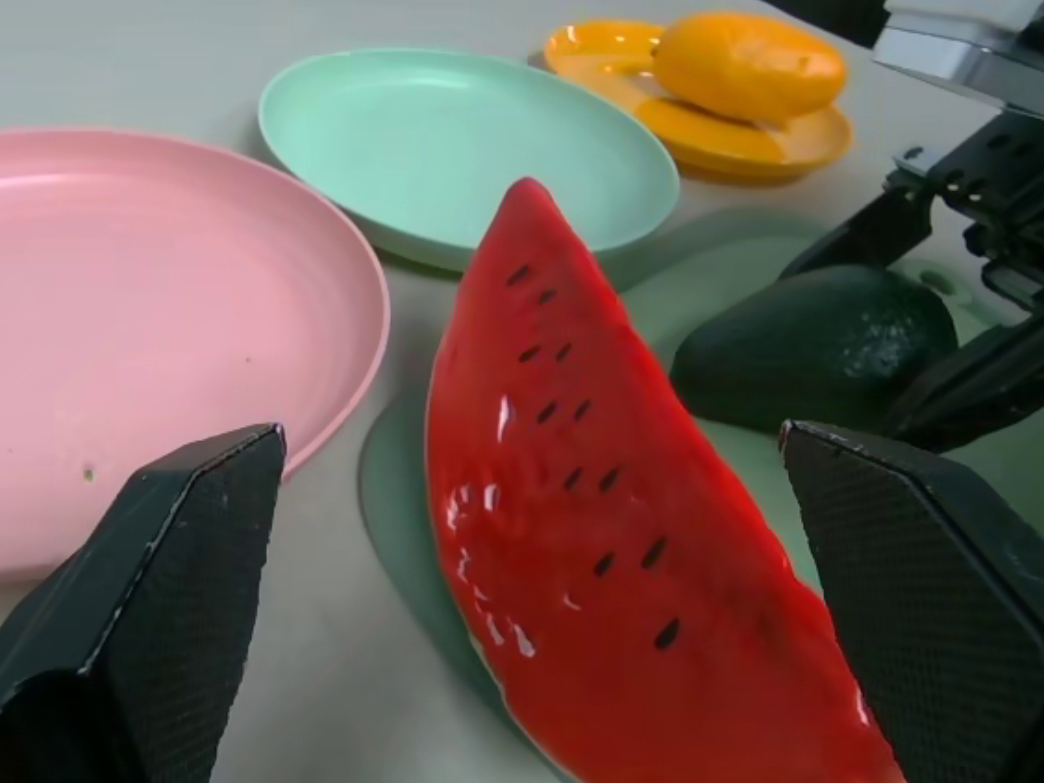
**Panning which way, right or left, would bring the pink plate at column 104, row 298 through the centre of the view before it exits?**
Left

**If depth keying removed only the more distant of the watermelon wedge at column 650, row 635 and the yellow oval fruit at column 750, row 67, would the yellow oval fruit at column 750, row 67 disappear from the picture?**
Yes

